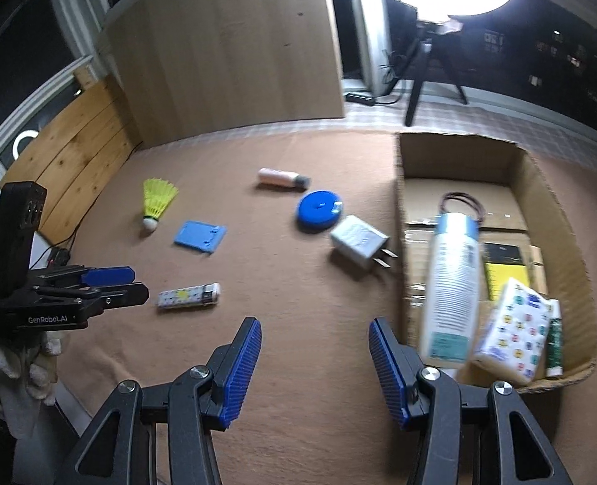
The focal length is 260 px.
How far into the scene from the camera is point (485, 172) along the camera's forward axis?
247 millimetres

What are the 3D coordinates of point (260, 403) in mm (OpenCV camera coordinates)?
(-34, 135, 186)

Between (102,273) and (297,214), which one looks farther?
(297,214)

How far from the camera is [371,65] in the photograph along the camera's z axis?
397 millimetres

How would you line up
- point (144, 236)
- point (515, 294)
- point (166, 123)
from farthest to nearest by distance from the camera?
1. point (166, 123)
2. point (144, 236)
3. point (515, 294)

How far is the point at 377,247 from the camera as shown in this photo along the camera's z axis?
222 millimetres

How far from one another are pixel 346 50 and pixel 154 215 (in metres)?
0.50

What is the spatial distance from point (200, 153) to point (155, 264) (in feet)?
0.85

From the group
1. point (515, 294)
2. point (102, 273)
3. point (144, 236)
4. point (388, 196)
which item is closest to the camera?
point (515, 294)

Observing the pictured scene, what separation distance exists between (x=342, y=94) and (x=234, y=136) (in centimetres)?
22.1

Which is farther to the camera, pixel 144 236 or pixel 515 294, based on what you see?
pixel 144 236

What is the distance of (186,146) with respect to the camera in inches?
20.34

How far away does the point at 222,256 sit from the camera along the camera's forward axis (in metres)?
0.29

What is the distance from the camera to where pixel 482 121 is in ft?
1.14

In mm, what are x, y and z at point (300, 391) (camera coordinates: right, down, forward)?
(0, 121, 186)

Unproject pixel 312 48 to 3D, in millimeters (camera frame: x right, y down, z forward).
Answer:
(17, -326, 341)

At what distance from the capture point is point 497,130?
324mm

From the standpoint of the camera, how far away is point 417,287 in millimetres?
207

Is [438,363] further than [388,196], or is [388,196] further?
[388,196]

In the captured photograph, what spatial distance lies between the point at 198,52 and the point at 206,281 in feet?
1.48

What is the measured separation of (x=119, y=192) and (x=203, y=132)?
24.3 cm

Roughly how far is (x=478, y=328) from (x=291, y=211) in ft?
0.78

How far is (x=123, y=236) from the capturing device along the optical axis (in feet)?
1.26
